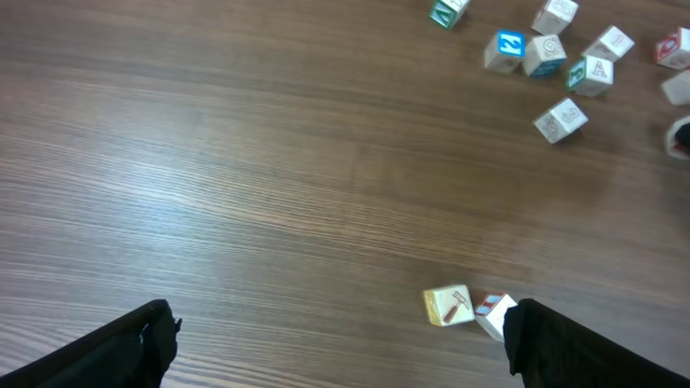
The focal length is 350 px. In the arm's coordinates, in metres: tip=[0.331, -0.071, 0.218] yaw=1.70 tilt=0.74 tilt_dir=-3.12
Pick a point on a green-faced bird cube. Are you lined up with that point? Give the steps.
Green-faced bird cube: at (590, 74)
Spot straight below the gripper: (320, 302)
Gap right in the image ≈ 0.280 m
Gap up in the image ≈ 0.234 m
Image right, in the arm's axes = (cos(yaw), sin(yaw)) = (cos(1.70), sin(1.70)) = (-0.129, 0.992)
Image up, in the arm's axes = (-sin(yaw), cos(yaw)) = (-0.992, -0.129)
Move = gap right · image right + gap up · image up = 0.280 · (-0.129, 0.992) + 0.234 · (-0.992, -0.129) = (-0.268, 0.248) m
Goal = tip + move = (0.331, -0.071) + (-0.268, 0.248) = (0.063, 0.177) m
Distance to move = √((-0.268)² + 0.248²) = 0.365 m
Lined up (within 0.02 m)? 0.365 ≥ 0.02, so no
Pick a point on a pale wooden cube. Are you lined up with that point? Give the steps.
Pale wooden cube: at (564, 119)
Spot straight below the gripper: (320, 302)
Gap right in the image ≈ 0.242 m
Gap up in the image ≈ 0.179 m
Image right, in the arm's axes = (cos(yaw), sin(yaw)) = (cos(1.70), sin(1.70)) = (-0.129, 0.992)
Image up, in the arm's axes = (-sin(yaw), cos(yaw)) = (-0.992, -0.129)
Move = gap right · image right + gap up · image up = 0.242 · (-0.129, 0.992) + 0.179 · (-0.992, -0.129) = (-0.209, 0.217) m
Goal = tip + move = (0.331, -0.071) + (-0.209, 0.217) = (0.122, 0.146) m
Distance to move = √((-0.209)² + 0.217²) = 0.301 m
Lined up (within 0.02 m)? 0.301 ≥ 0.02, so no
